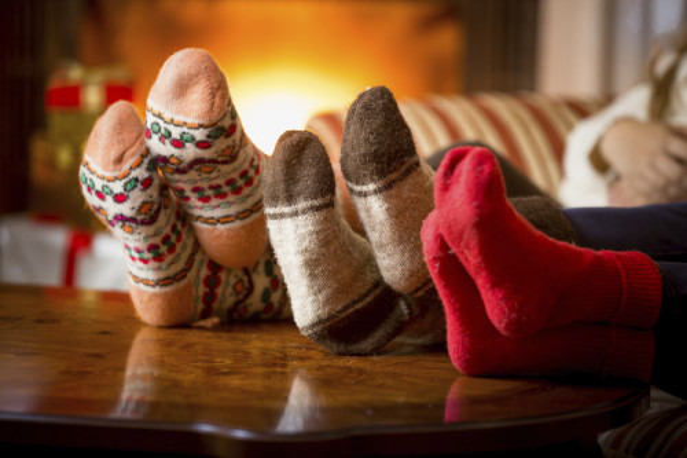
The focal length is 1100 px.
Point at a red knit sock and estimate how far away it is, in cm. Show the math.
Location: (532, 348)
Edges: (433, 279), (647, 378)
Span in the image = sqrt((647 - 433)^2 + (378 - 279)^2) = 236 px
Physical span: about 18.7 cm
Depth = focal length * physical span / span in the image = 1100 * 18.7 / 236 = 87.2 cm
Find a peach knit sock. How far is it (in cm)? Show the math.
Location: (165, 237)
Edges: (88, 140), (234, 319)
Span in the image = sqrt((234 - 88)^2 + (319 - 140)^2) = 231 px
Physical span: about 21.3 cm
Depth = focal length * physical span / span in the image = 1100 * 21.3 / 231 = 101.4 cm
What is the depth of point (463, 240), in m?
0.818
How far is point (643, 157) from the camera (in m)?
1.345
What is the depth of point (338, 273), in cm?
92.5
